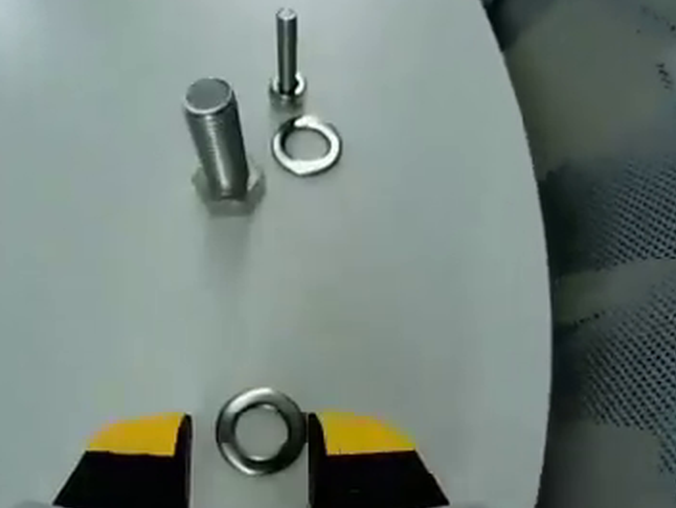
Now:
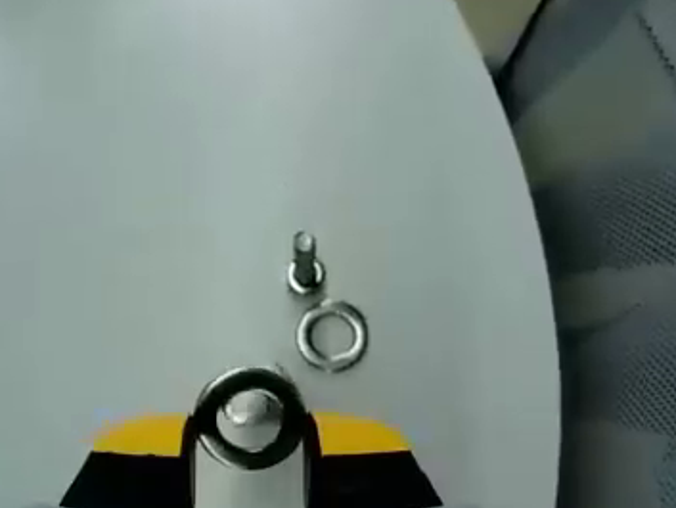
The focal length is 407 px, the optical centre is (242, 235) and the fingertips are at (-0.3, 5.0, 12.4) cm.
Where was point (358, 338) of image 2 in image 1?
[332, 151]
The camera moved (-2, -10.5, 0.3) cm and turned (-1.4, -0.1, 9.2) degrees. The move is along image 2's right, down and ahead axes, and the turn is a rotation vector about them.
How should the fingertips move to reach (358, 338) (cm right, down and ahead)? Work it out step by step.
Same point in image 1: (332, 151)
Lens distortion: small
Without the rotation = (332, 151) rotated by (1.4, 0.1, -9.2) degrees = (318, 127)
Shift in y = 127 - 338 = -211 px
Pixels from centre = 127 - 235 = -108 px
Depth = (focal length · move down - pixels from centre · move ahead) / shift = (407 · (-10.5) - (-108) · 0.3) / (-211) = (-4273.5 - (-32.4)) / (-211) = -4241.1 / (-211) = 20.1 cm
Right of the camera ≈ 6.1 cm
Down from the camera ≈ 5.3 cm
From the fingertips = (right, down, depth) - fingertips = (6.1, 5.3, 20.1) - (-0.3, 5.0, 12.4) = (6.4, 0.3, 7.7) cm
Would closing now pinch that exact spot? no
